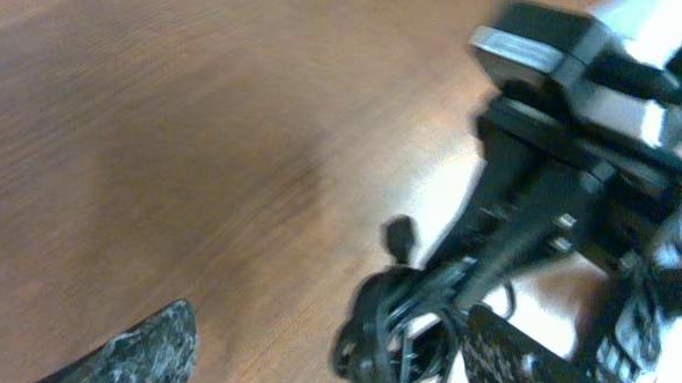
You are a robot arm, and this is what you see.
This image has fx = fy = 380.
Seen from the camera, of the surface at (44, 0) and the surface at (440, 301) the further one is the surface at (44, 0).
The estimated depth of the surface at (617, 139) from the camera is 161 mm.
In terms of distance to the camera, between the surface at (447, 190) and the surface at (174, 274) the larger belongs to the surface at (447, 190).
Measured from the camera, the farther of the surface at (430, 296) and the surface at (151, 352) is the surface at (430, 296).
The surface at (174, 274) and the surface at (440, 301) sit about 217 mm from each other.
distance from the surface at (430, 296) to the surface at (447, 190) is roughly 243 mm
